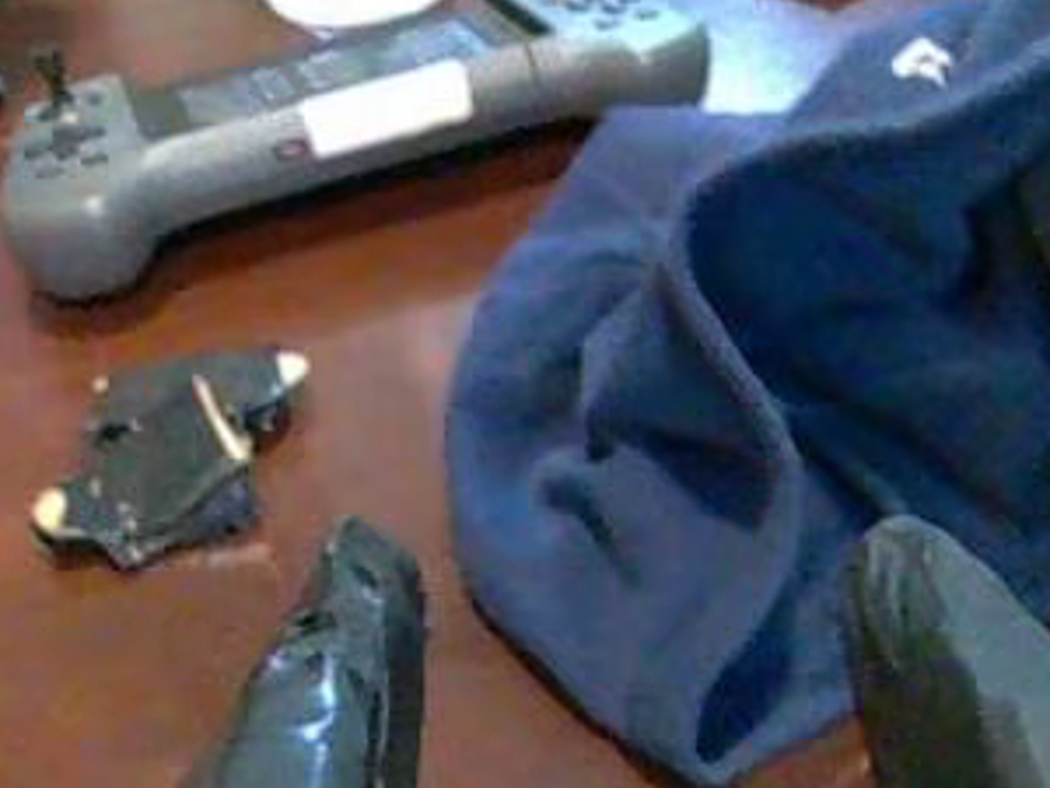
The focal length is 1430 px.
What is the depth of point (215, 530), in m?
0.313
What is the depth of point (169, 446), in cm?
32.0
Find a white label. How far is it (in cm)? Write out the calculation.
Position in the image: (421, 99)
Endpoints: (306, 132), (471, 86)
Apparent size = √((471 - 306)² + (132 - 86)²) = 171 px
Real size ≈ 4.7 cm
Distance = focal length · real size / apparent size = 1430 · 4.7 / 171 = 39.3 cm
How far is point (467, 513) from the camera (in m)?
0.298
